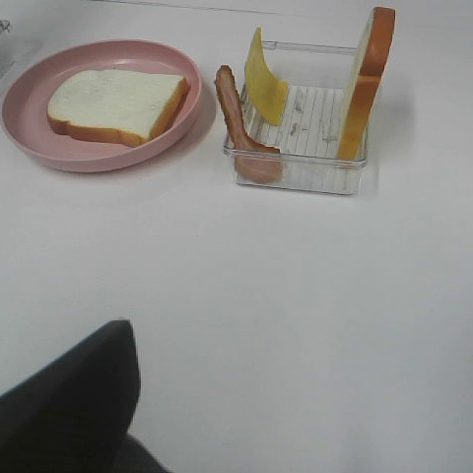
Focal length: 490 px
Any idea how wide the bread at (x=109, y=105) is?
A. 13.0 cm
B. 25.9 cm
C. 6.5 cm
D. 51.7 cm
A.

